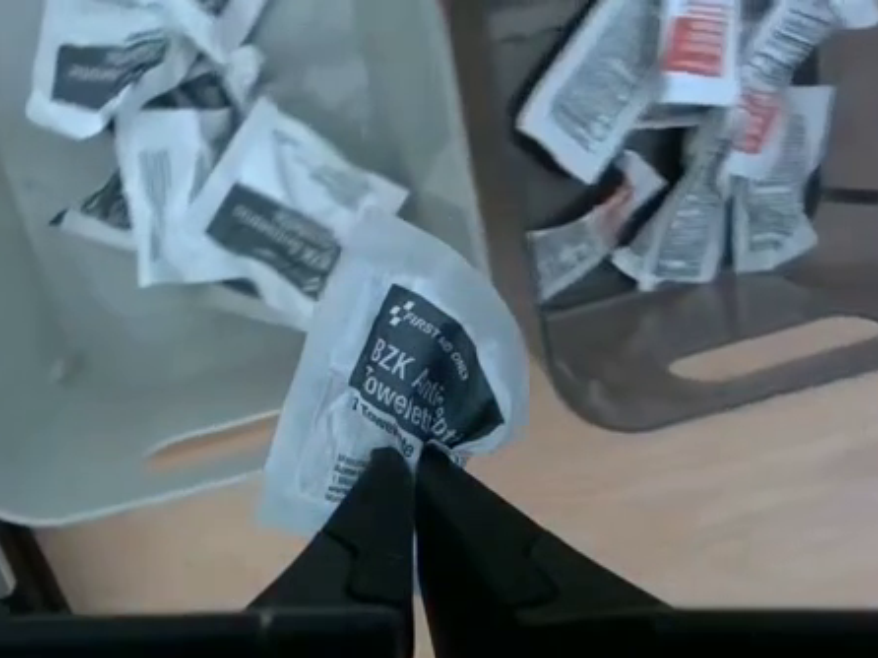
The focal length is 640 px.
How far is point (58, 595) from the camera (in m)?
0.253
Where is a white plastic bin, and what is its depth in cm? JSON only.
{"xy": [111, 371], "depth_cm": 22.8}
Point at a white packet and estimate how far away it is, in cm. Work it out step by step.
Pixel: (597, 89)
Endpoints: (563, 50), (644, 109)
Size in pixels = sqrt((644 - 563)^2 + (109 - 50)^2) = 100 px
True size: about 3.1 cm
Distance = focal length * true size / size in pixels = 640 * 3.1 / 100 = 19.8 cm
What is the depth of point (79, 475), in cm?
19.0
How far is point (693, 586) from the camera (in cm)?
27.2
